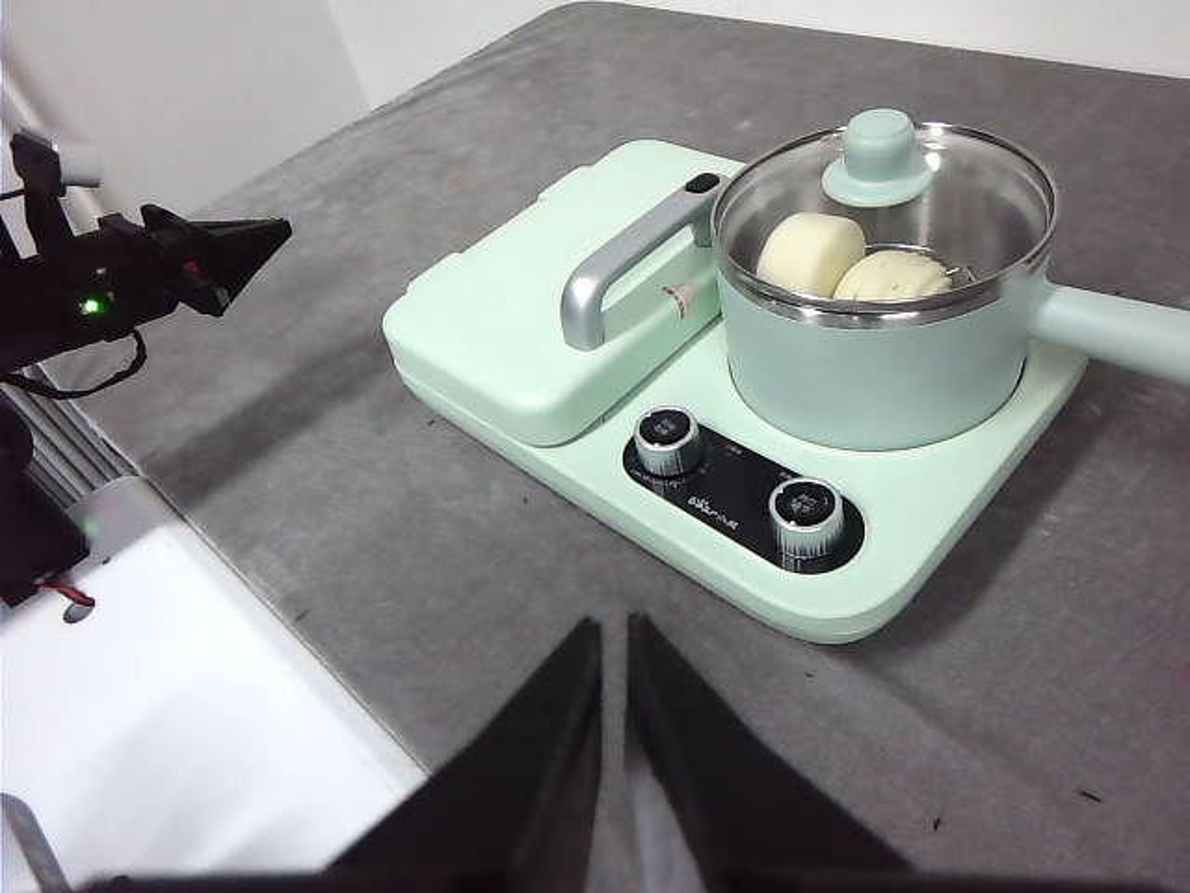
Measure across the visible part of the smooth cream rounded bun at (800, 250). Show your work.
Real size ≈ 4.7 cm
Opposite edges: (765, 243), (856, 262)
Size in pixels = √((856 - 765)² + (262 - 243)²) = 93 px
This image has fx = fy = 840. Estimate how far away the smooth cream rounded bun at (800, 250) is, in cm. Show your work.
Distance from the camera = focal length · real size / size in pixels = 840 · 4.7 / 93 = 42.5 cm
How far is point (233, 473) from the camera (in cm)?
58.3
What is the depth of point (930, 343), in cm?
36.3
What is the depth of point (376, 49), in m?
1.51
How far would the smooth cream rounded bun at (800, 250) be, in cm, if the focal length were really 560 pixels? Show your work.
Distance from the camera = focal length · real size / size in pixels = 560 · 4.7 / 93 = 28.3 cm
